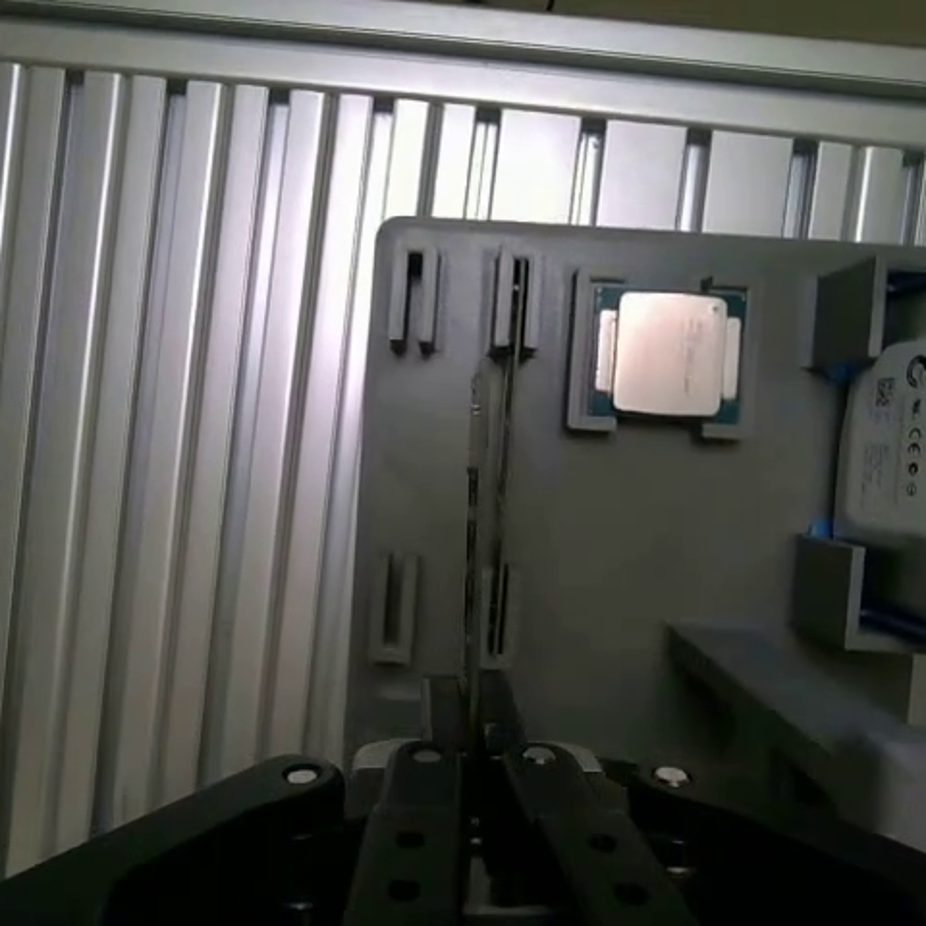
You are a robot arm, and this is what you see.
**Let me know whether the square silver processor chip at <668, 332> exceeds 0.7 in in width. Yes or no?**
Yes.

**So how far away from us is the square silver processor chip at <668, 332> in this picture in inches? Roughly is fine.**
It's roughly 10 in from the lens.

